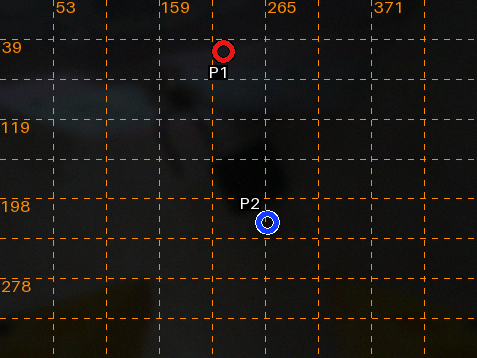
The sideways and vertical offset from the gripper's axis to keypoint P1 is 0.005 m to the left and 0.069 m up.
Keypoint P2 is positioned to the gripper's right.
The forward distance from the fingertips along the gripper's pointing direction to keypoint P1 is 0.027 m.
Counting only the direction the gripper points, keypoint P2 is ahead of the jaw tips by 0.059 m.
